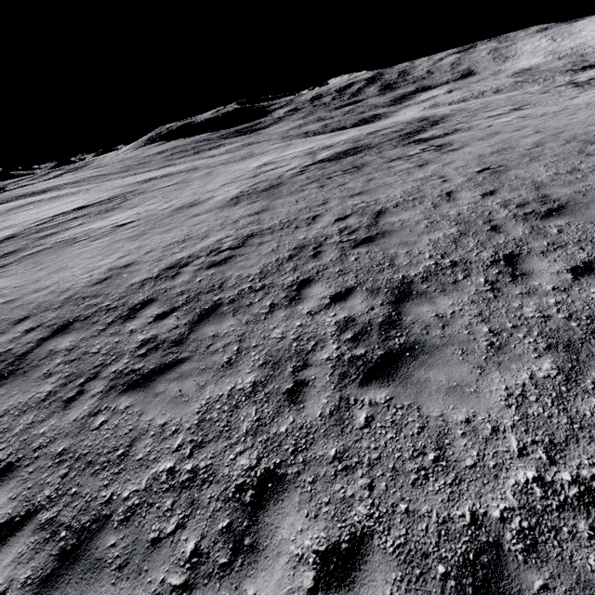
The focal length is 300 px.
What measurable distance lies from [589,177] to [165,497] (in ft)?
38.1

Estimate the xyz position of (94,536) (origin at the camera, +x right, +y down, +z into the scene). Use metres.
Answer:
(-2.32, 2.73, 3.39)

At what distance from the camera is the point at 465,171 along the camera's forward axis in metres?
10.4

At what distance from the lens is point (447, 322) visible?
15.8 ft

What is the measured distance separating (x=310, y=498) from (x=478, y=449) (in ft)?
6.22

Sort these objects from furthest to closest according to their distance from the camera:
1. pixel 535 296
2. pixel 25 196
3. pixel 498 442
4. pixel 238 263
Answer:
1. pixel 25 196
2. pixel 238 263
3. pixel 535 296
4. pixel 498 442

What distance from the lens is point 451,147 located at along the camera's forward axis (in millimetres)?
13898

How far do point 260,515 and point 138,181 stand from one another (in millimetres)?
36788

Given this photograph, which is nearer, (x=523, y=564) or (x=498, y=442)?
(x=523, y=564)

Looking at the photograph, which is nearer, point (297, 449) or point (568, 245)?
point (297, 449)

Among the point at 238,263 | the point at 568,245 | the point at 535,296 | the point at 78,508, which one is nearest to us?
the point at 78,508

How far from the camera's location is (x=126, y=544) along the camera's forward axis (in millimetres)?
3258

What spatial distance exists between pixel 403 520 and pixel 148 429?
3.59m

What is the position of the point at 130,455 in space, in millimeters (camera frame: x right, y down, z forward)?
(-2323, 2193, 4141)

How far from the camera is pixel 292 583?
270cm

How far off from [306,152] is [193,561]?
2483 centimetres

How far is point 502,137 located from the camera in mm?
13336

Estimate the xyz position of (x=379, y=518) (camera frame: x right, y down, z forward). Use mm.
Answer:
(814, 2185, 2943)

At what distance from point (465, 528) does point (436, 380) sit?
165 centimetres

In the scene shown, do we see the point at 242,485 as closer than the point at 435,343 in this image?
Yes

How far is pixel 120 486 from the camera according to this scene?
380 centimetres

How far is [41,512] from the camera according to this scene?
3.76 m

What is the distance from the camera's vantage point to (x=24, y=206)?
118ft
